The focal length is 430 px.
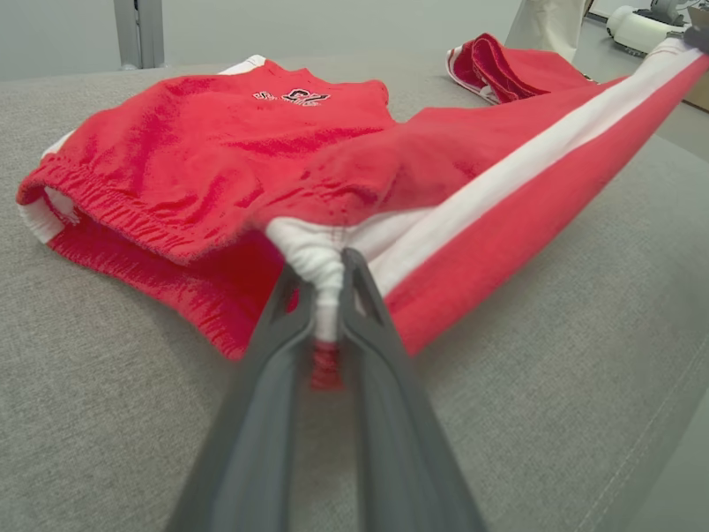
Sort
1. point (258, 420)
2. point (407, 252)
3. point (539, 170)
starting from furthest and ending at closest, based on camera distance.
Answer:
point (539, 170) > point (407, 252) > point (258, 420)

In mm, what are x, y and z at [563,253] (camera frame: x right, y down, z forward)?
(138, -9, 298)

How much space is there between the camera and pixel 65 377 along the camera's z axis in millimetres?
153

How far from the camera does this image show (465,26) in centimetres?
112.5

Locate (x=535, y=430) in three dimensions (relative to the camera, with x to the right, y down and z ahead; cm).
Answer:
(8.2, 7.5, 20.8)

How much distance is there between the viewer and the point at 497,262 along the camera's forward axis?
5.35 inches

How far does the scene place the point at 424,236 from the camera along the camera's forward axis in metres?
0.116

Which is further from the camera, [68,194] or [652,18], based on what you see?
[652,18]

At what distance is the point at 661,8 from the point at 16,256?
3744 mm

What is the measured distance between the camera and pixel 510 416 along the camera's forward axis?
0.206 m

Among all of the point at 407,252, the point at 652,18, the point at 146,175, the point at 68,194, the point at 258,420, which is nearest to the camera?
the point at 258,420

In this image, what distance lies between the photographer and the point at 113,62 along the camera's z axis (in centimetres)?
64.9

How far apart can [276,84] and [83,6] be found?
1.518 feet

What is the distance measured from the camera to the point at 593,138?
17.7cm

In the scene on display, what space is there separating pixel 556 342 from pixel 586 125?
0.121 metres

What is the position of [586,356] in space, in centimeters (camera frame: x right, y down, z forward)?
(12.5, 4.9, 24.8)

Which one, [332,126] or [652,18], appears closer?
[332,126]

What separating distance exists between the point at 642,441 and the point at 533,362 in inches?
2.64

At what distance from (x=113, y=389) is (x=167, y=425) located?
0.083ft

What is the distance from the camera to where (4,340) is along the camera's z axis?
0.509 feet

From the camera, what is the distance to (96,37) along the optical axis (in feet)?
2.006

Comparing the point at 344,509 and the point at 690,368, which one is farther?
the point at 690,368

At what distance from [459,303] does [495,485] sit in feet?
0.333
